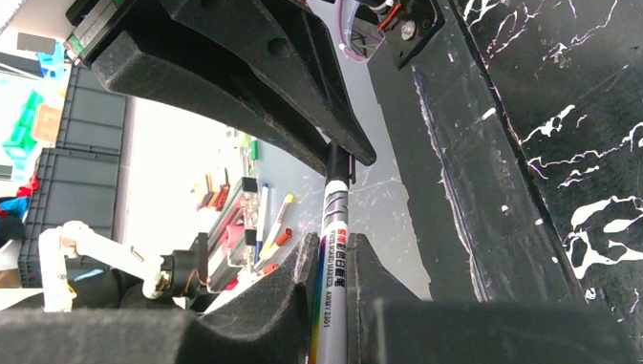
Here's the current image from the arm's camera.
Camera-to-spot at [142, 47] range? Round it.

14 centimetres

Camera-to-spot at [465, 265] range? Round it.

32 centimetres

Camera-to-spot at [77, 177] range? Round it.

212 centimetres

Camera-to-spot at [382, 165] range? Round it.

43 centimetres

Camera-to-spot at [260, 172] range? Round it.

79 centimetres

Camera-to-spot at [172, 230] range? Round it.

226 centimetres

